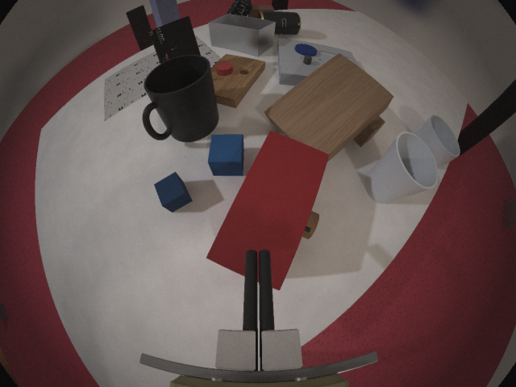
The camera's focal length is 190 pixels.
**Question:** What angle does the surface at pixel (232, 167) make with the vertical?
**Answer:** about 0°

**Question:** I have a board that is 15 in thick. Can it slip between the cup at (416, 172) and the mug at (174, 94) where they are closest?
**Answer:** nope

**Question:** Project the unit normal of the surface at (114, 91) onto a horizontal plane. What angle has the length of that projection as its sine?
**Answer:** about 0°

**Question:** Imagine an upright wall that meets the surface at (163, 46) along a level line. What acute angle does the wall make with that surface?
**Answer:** about 15°

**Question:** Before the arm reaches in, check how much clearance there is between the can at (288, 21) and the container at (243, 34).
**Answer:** about 1 in

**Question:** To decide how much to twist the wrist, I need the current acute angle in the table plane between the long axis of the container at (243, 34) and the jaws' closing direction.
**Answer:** about 31°

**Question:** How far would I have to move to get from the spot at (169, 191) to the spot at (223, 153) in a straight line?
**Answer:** about 3 in

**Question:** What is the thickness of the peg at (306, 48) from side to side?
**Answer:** about 2 in

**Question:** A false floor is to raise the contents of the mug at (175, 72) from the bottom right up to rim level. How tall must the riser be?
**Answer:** about 4 in

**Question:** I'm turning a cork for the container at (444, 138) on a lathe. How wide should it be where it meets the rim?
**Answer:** about 4 in

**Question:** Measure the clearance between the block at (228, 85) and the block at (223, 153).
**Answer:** about 3 in

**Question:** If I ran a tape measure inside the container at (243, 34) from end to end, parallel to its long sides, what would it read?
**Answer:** about 5 in

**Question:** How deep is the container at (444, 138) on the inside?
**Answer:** about 2 in

